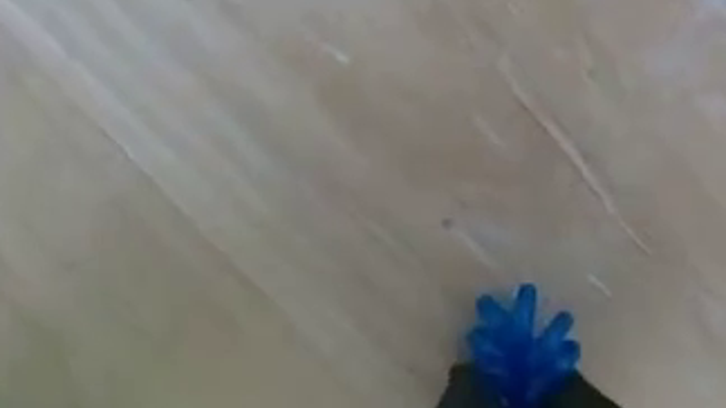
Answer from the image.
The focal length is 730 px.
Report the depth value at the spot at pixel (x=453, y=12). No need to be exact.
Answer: 4 in
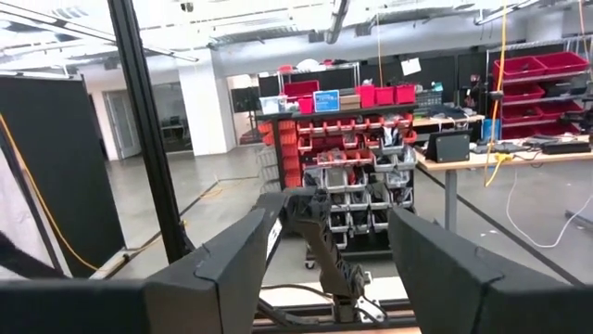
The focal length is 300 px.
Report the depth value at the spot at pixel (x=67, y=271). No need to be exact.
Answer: 92 in
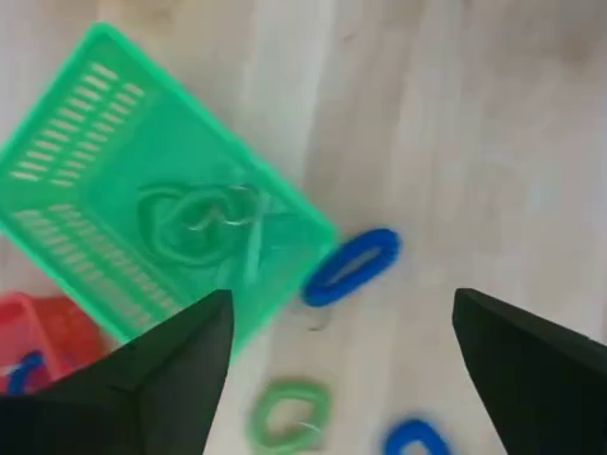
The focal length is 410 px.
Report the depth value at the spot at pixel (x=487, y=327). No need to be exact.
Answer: 3 in
